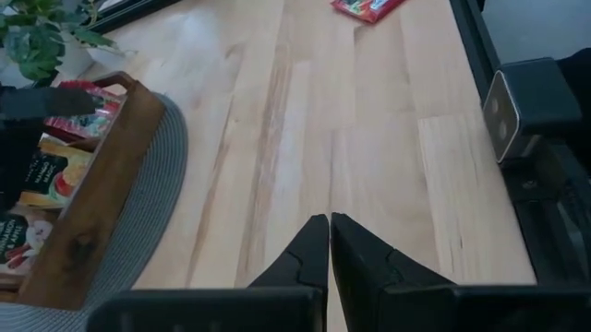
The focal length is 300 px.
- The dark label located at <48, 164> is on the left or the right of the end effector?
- left
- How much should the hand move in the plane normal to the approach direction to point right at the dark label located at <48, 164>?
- left 10.5 inches, down 1.7 inches
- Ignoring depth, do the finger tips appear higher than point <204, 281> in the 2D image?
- yes
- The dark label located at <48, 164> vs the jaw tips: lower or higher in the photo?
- higher
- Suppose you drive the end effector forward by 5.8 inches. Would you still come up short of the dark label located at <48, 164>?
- yes
